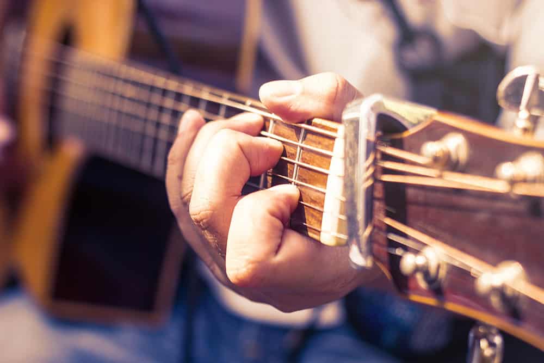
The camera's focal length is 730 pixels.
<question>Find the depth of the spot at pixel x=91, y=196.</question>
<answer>502mm</answer>
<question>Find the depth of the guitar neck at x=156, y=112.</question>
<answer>358mm</answer>
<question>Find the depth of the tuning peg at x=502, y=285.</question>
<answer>209mm</answer>
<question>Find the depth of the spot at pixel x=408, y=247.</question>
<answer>236mm</answer>
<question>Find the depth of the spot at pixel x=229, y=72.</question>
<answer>452mm</answer>
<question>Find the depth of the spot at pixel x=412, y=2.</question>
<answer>350mm</answer>
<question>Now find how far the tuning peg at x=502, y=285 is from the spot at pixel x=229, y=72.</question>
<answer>277mm</answer>
